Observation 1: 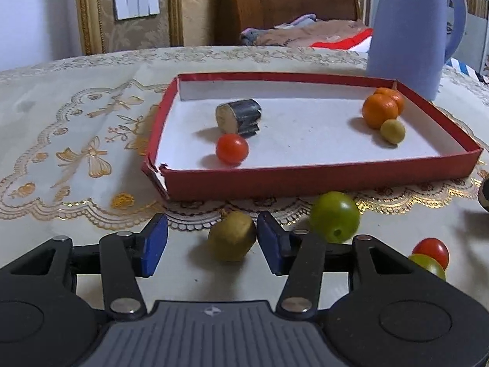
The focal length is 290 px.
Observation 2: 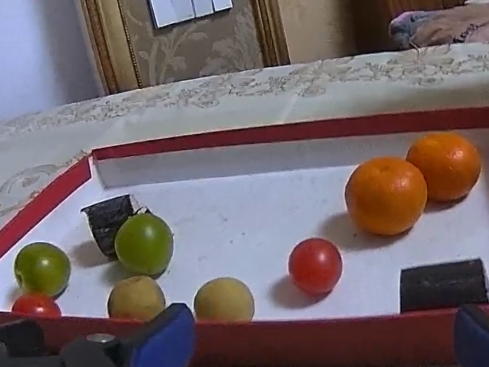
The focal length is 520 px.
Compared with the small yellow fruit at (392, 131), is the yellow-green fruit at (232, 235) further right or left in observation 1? left
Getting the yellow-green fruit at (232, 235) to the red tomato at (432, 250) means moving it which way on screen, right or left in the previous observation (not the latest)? right
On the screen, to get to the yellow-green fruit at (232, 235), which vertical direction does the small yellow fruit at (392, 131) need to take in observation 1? down
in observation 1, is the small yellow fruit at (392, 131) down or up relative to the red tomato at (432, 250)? up
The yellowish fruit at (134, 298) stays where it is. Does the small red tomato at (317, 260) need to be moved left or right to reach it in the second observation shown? left
